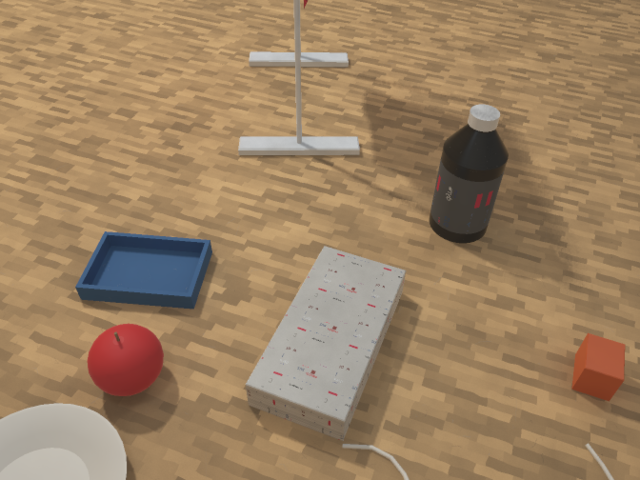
Give me the range from the camera to the bottle at (469, 178).
0.591 m
Give me the range from the camera to the block at (599, 367).
0.498 m
Give me the range from the camera to the tray at (146, 270).
0.618 m
Give me the range from the camera to the box at (327, 343).
0.515 m
Give me the range from the camera to the spot at (365, 143).
0.791 m
